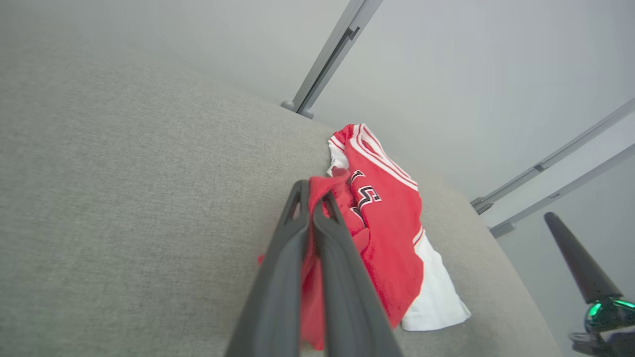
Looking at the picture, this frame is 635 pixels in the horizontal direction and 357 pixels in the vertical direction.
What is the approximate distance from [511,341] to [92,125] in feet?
1.886

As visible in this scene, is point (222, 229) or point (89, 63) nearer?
point (222, 229)

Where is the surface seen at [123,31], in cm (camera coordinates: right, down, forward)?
(-44.8, -32.9, 54.0)

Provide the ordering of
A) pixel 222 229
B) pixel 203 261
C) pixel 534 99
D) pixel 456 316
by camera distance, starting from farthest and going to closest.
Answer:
pixel 534 99 → pixel 456 316 → pixel 222 229 → pixel 203 261

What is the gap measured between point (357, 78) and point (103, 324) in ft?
2.319

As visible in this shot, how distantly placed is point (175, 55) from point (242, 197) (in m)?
0.543

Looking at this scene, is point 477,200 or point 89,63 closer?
point 89,63

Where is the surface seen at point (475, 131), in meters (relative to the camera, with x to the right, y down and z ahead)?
(0.573, -0.150, 0.860)

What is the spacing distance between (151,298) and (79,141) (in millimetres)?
149

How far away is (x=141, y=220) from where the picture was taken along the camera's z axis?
0.184 metres

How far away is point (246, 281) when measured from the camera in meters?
0.198

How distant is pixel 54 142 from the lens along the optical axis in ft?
0.612

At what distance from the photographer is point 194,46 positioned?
0.580 meters

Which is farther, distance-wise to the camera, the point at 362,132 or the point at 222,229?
the point at 362,132

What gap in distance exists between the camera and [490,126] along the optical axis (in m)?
0.848

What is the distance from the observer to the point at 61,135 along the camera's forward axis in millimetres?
193

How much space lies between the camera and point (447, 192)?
573 mm

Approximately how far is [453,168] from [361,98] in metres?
0.541

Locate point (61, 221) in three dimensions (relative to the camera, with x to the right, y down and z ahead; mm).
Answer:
(-175, 33, 158)

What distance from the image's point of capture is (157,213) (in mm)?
194

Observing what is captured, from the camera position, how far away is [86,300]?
0.465 ft

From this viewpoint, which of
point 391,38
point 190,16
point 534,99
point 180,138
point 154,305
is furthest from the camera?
point 534,99

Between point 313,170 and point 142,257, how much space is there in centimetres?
21.3
